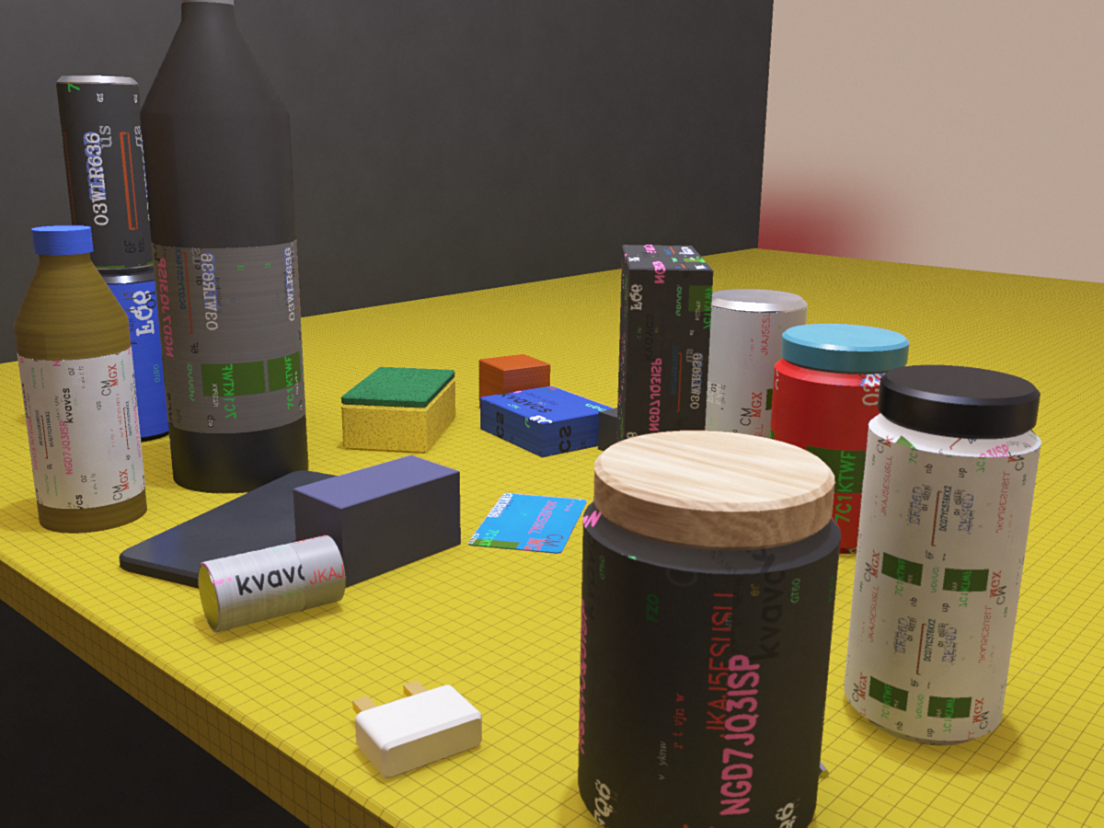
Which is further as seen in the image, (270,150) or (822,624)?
(270,150)

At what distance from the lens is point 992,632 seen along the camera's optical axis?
0.39 metres

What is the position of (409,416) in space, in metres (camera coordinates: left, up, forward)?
(0.101, -0.002, 0.741)

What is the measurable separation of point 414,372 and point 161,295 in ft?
0.73

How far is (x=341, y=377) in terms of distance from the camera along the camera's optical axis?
38.00 inches

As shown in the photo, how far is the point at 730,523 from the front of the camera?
30.2cm

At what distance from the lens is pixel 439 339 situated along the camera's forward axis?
3.722 ft

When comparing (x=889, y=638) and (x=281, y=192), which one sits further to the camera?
(x=281, y=192)

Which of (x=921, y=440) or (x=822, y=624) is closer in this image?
(x=822, y=624)

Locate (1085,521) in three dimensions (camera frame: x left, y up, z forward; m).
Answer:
(-0.323, -0.065, 0.635)

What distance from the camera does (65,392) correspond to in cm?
57.7

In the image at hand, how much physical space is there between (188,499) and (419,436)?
0.16m

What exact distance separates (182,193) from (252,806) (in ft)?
3.19

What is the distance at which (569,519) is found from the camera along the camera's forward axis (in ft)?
2.05

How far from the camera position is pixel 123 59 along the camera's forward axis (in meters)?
1.04

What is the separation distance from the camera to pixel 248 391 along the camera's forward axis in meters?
0.65

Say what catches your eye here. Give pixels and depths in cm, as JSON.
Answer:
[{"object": "sponge", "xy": [398, 409], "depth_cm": 74.1}, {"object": "bottle", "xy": [78, 390], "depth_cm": 57.9}]

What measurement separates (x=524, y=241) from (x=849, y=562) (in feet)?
3.35
